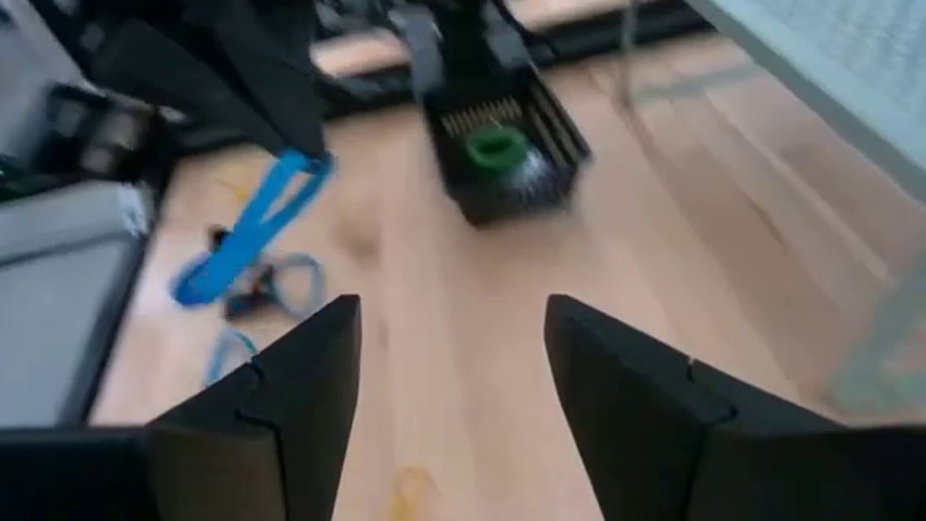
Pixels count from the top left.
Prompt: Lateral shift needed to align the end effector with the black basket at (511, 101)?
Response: 8.8 cm to the right, more or less.

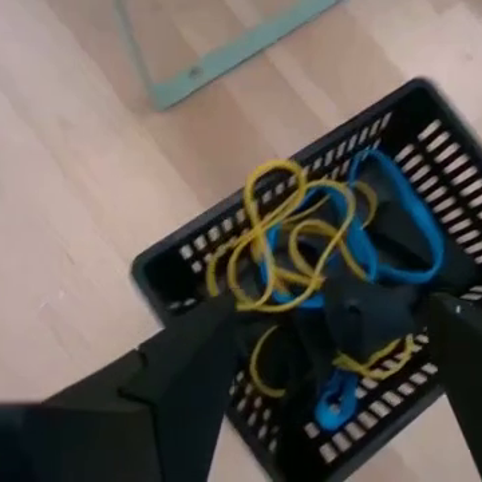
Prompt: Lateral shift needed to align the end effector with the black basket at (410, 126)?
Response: 4.5 cm to the right, more or less.

